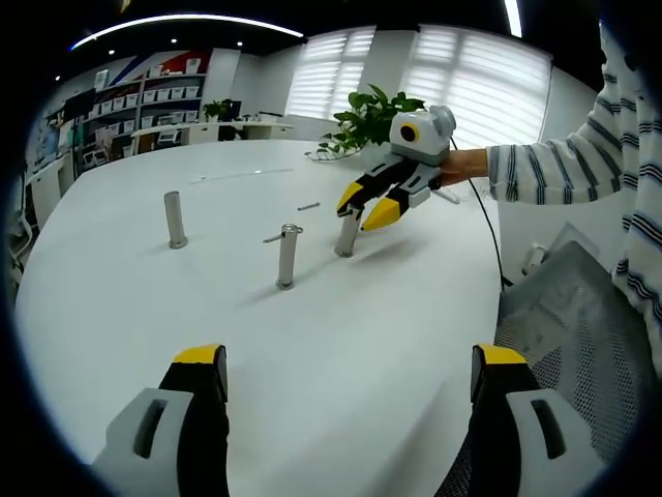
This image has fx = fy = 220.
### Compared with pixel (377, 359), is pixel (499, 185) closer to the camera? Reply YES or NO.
NO

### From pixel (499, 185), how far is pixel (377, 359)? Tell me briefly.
It comes to 303 mm.

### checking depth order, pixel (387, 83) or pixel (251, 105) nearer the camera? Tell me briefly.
Pixel (387, 83) is closest.

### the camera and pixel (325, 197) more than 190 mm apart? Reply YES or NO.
YES

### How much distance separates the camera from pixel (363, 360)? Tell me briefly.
Close to 160 mm.

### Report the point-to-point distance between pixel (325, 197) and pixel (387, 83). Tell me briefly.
Somewhere around 2701 mm.

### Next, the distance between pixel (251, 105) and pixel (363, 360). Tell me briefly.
Roughly 5738 mm.

